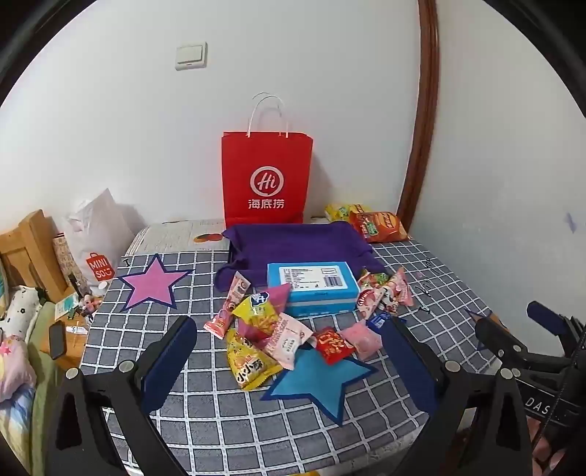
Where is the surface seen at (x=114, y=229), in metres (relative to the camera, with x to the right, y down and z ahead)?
(-0.508, -0.073, 0.504)

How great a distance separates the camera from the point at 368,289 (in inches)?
16.01

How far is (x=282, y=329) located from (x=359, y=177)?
637 mm

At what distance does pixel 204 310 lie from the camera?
378 mm

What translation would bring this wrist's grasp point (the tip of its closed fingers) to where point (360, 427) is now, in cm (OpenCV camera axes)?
(9.2, 18.9, 8.5)

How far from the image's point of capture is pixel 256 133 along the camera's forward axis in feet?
1.81

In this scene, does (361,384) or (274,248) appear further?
(274,248)

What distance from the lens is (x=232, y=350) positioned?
0.898 ft

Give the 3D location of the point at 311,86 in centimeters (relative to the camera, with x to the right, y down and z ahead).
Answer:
(6.6, -49.5, 52.6)

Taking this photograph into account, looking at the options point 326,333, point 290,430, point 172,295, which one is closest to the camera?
point 290,430

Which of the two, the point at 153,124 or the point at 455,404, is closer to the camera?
the point at 455,404

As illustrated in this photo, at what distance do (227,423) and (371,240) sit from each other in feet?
1.86

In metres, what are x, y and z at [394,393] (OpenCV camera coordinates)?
(0.155, 0.205, 0.260)

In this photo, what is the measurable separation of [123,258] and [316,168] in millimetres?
635

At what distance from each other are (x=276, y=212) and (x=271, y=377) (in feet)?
1.45

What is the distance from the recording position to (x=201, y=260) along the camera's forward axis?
498mm

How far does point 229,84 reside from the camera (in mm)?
472

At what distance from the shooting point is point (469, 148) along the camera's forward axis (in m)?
0.50

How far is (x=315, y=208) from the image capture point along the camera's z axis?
773mm

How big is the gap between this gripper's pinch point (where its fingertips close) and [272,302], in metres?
0.20

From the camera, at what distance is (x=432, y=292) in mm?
455

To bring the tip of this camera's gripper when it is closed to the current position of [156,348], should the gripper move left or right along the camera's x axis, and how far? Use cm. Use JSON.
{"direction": "left", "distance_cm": 5.1}

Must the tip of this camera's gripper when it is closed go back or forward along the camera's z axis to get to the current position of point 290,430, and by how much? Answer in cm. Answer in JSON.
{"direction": "forward", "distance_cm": 8.4}

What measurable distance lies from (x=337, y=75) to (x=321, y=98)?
99mm

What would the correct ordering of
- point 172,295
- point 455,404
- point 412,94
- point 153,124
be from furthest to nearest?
point 412,94
point 153,124
point 172,295
point 455,404

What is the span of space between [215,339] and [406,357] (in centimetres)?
31.9
